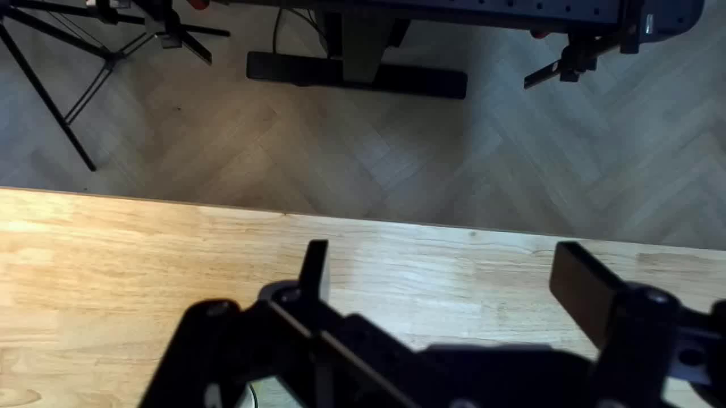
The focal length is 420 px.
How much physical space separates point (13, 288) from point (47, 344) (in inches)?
3.04

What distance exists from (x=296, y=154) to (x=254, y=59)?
32.4cm

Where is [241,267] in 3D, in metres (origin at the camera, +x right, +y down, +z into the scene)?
(-0.149, 0.074, 0.503)

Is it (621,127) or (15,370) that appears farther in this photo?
(621,127)

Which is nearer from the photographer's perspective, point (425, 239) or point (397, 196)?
point (425, 239)

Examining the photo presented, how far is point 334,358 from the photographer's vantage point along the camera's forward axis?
8.9 cm

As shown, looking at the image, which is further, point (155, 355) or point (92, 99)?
point (92, 99)

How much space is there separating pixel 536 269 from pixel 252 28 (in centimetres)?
118.3

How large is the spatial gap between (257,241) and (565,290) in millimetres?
405

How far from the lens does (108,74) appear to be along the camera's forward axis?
4.267 ft

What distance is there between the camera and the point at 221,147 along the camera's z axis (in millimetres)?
1350

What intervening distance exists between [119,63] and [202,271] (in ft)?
3.70

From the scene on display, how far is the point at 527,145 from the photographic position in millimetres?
1415

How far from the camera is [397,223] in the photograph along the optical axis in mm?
513

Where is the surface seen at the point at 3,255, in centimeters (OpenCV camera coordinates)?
(-42.2, 5.7, 48.6)

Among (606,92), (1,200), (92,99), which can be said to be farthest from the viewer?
(606,92)

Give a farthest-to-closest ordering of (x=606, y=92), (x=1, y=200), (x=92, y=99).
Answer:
(x=606, y=92) → (x=92, y=99) → (x=1, y=200)

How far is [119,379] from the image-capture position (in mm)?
508

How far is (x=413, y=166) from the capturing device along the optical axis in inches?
54.92

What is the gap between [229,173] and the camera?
135.8 cm

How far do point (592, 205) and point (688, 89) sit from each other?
1.699 feet

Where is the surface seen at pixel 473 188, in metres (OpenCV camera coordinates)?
(0.366, -0.059, 1.412)

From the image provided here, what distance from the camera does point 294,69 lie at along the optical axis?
1.33 meters
